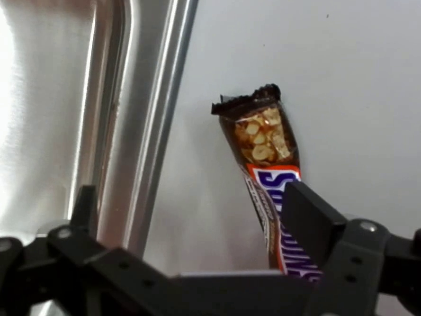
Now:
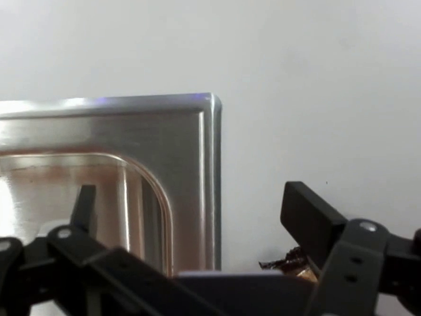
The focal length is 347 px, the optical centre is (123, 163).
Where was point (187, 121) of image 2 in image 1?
out of view
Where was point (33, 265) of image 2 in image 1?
on the gripper
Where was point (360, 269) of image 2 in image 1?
on the gripper
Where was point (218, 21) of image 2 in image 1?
out of view
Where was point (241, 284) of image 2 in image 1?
on the gripper
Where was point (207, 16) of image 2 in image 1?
out of view
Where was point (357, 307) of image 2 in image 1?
on the gripper
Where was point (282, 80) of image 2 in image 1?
out of view
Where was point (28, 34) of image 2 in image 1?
out of view
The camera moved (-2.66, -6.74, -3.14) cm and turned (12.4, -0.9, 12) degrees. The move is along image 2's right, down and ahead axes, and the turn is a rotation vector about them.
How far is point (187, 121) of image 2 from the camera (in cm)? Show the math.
In image 1: out of view, so can't triangulate
Estimated depth ~ 19.6 cm
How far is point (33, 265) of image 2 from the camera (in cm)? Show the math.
In image 1: it moves with the camera, so can't triangulate
Estimated depth ~ 11.2 cm
